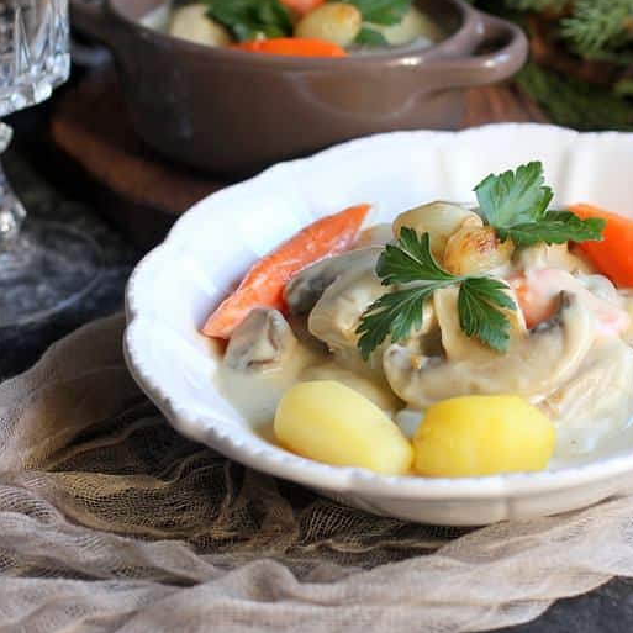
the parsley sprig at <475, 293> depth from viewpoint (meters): 0.69
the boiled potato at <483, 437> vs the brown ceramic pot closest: boiled potato
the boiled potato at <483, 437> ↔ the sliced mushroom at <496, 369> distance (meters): 0.03
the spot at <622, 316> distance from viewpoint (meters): 0.72
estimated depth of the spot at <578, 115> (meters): 1.04
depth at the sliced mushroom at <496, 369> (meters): 0.69
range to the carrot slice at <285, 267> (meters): 0.78
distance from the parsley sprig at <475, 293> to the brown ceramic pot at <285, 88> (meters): 0.21
